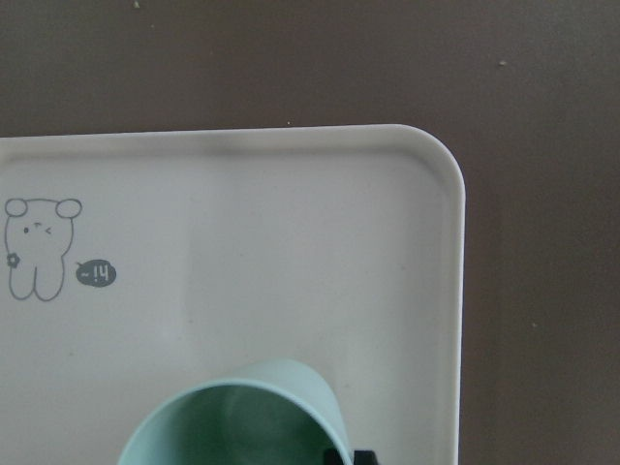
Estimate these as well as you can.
the surface at (434,44) observed depth	221 mm.
the surface at (470,126) camera range	213 mm.
depth separation the surface at (526,22) to the surface at (210,149)	38 mm.
the surface at (303,341) distance from viewpoint	225 mm.
range to the surface at (473,115)	213 mm.
